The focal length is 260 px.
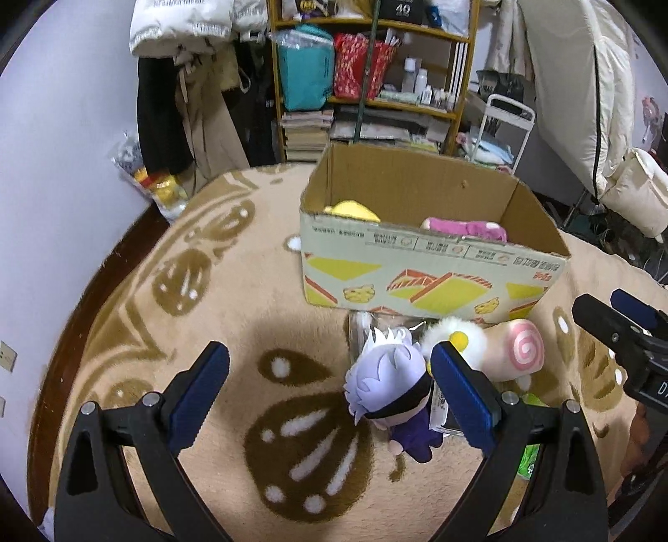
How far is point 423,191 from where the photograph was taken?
286mm

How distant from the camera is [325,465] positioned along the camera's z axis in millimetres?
165

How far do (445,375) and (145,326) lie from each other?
310 millimetres

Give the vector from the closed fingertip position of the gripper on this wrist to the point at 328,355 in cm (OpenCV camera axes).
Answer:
(-0.2, 3.9, 9.1)

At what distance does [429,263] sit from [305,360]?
133 millimetres

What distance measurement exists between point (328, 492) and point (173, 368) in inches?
7.30

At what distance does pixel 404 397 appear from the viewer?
16.0 cm

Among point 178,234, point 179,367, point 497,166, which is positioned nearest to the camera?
point 179,367

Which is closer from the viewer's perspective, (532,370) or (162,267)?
(532,370)

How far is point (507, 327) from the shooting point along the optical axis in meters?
0.177

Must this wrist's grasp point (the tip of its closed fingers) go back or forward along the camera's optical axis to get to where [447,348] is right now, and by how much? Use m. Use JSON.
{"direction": "back", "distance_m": 0.032}

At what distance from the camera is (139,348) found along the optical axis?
0.228 m

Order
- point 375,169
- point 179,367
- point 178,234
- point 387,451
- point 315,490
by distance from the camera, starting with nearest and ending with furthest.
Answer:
point 315,490, point 387,451, point 179,367, point 375,169, point 178,234

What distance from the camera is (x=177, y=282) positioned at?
0.278 m

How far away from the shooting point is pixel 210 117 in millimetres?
741

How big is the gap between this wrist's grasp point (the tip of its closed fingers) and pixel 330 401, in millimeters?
100

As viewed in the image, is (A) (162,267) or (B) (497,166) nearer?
(A) (162,267)

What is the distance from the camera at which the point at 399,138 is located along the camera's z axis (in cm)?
88.2

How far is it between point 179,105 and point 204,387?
0.943m

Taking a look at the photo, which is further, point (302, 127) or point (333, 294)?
point (302, 127)

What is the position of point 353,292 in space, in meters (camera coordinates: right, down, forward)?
(0.020, 0.017, 0.225)

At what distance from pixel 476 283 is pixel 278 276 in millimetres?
198

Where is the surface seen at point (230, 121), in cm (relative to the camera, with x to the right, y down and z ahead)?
(-36.7, -55.3, 77.9)

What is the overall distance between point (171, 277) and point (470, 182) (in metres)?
0.382

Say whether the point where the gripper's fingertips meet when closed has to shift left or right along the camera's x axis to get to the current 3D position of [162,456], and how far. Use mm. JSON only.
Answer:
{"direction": "left", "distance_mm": 41}

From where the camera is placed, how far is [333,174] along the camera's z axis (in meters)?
0.287

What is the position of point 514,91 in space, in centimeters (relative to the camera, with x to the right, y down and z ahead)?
(57.7, -56.6, 49.2)
